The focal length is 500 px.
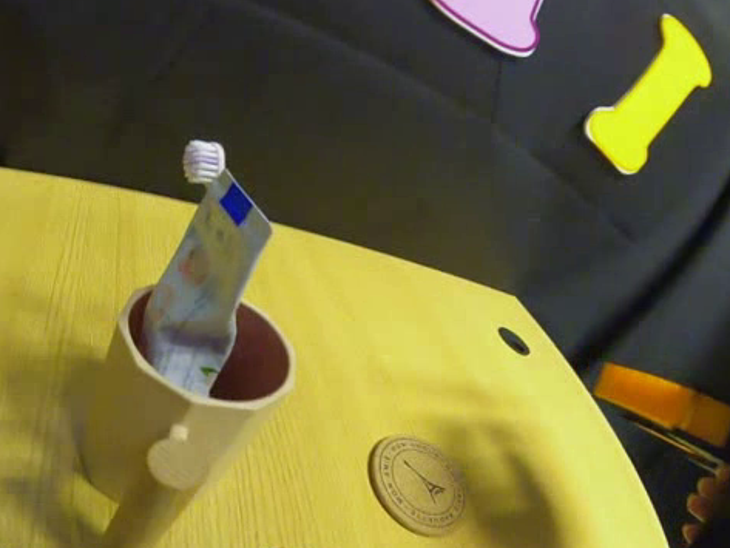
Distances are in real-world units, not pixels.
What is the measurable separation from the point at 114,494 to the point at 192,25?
37.5cm

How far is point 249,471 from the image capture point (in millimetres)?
251

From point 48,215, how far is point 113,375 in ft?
0.83

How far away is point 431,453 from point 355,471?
0.08m

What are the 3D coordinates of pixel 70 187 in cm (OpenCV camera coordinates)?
(-25.9, -9.9, 38.7)

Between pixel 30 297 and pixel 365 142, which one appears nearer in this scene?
pixel 30 297

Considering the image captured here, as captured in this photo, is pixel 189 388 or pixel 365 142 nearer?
pixel 189 388

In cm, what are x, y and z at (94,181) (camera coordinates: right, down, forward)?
(-24.3, -10.7, 40.7)

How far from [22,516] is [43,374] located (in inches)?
3.77

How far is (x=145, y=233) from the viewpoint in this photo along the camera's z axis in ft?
1.25

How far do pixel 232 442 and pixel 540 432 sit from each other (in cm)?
40.5

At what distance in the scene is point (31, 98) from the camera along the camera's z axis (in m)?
0.32

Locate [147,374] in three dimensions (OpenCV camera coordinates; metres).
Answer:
(-0.072, 0.038, 0.150)

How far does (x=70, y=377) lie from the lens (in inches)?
8.84

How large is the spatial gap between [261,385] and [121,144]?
0.31 metres

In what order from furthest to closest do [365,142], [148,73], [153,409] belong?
1. [365,142]
2. [148,73]
3. [153,409]

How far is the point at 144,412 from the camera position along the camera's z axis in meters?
0.16

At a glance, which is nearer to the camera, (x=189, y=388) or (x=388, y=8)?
(x=189, y=388)

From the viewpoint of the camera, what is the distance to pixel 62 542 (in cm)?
14.9

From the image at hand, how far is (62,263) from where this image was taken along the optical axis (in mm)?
296

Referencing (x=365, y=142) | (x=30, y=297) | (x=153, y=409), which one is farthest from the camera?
(x=365, y=142)

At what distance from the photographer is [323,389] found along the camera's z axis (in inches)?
13.79

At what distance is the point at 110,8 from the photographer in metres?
0.29
